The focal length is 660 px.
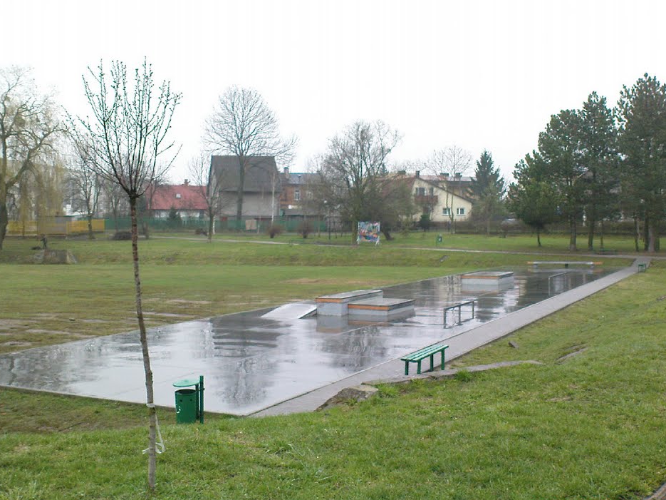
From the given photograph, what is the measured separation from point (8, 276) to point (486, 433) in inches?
1554

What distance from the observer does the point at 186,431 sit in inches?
286

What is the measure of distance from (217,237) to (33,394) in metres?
64.7

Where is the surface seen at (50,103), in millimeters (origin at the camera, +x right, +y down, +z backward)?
(-22813, -11807, -53954)

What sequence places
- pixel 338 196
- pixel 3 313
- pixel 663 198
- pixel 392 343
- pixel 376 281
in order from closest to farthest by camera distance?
pixel 392 343 → pixel 3 313 → pixel 376 281 → pixel 663 198 → pixel 338 196

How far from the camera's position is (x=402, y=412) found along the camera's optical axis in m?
7.71

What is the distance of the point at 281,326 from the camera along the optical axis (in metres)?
19.6

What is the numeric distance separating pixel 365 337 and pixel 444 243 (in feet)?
159

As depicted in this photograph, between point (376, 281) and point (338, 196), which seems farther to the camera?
point (338, 196)

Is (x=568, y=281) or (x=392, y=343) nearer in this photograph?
(x=392, y=343)

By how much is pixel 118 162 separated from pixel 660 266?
1637 inches

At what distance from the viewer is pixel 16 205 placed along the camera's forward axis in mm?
54186

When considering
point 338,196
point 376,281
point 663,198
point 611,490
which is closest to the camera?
point 611,490

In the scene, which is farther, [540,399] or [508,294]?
[508,294]

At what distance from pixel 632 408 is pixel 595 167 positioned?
4539 cm

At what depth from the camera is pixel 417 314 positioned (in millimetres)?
21951

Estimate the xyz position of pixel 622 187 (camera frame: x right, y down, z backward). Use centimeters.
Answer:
(2048, -437, -4682)

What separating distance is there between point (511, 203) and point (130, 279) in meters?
30.5

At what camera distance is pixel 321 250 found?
55852 millimetres

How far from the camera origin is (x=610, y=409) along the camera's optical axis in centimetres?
733

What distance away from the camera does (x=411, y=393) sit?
8908 millimetres

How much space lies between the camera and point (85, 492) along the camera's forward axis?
5215 millimetres

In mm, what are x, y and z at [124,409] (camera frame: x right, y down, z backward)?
(-3270, 2490, -10406)
